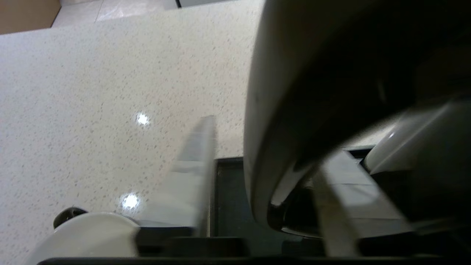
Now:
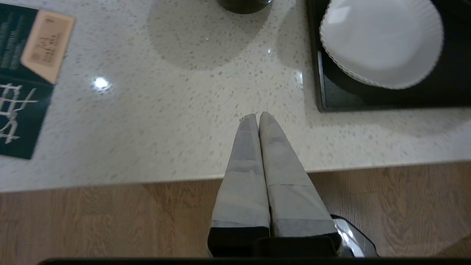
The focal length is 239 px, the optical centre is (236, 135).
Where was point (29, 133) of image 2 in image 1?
out of view
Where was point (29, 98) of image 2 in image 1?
out of view
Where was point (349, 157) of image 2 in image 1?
out of view
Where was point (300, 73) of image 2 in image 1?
out of view
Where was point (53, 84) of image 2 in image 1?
out of view
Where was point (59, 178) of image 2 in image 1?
out of view
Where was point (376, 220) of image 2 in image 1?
out of view
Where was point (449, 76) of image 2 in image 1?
out of view
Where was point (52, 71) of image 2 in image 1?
out of view
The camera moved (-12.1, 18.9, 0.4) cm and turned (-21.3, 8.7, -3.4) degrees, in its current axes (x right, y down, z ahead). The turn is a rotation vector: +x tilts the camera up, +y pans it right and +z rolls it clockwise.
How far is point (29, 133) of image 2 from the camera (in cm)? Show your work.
Match in image 1: out of view, so can't triangulate
Depth by eye ≈ 21.1 cm
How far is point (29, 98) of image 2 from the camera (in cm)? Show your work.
Match in image 1: out of view, so can't triangulate
Depth by eye ≈ 21.5 cm
